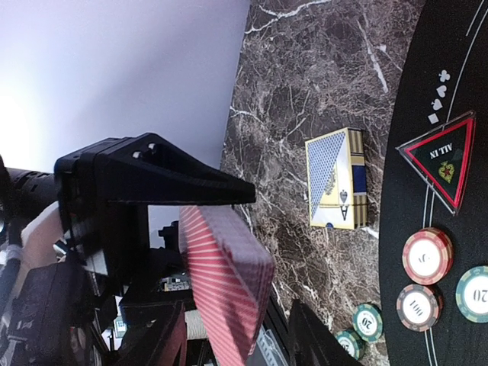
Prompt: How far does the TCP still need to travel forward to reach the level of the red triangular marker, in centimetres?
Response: 7.5 centimeters.

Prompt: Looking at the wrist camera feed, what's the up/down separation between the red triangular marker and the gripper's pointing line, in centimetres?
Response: Up 4.4 centimeters.

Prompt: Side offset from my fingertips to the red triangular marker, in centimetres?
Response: Right 13.9 centimeters.

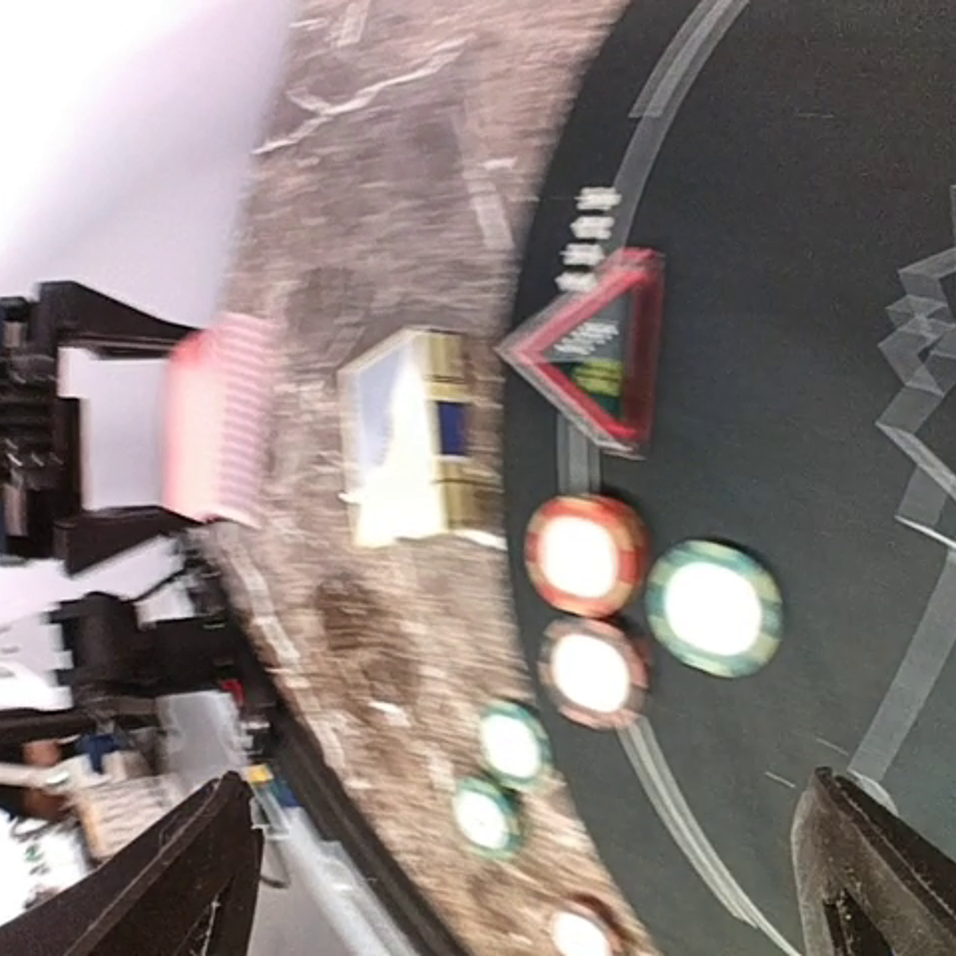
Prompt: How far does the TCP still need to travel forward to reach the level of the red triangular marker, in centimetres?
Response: 16.8 centimeters.

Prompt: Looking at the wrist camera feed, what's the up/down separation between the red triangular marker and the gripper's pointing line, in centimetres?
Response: Up 2.7 centimeters.

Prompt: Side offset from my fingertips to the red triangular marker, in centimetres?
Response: Right 2.2 centimeters.

